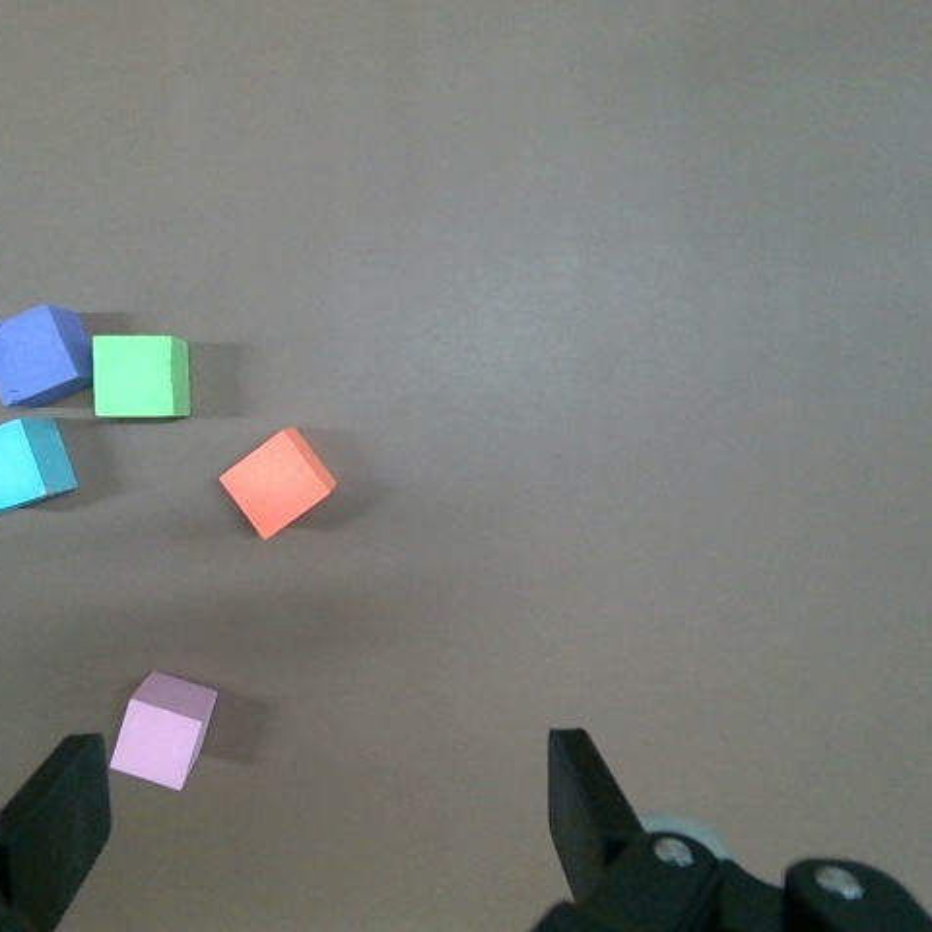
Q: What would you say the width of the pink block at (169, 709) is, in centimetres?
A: I'd estimate 6.2 cm.
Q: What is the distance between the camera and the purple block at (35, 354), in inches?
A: Approximately 22.0 in.
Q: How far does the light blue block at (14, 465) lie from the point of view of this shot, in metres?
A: It's roughly 0.565 m from the lens.
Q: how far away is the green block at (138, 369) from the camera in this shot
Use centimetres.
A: Approximately 55.6 cm.
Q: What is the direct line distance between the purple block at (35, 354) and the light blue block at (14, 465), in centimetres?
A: About 8.5 cm.
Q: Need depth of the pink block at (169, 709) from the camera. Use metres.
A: The pink block at (169, 709) sits about 0.583 m away.
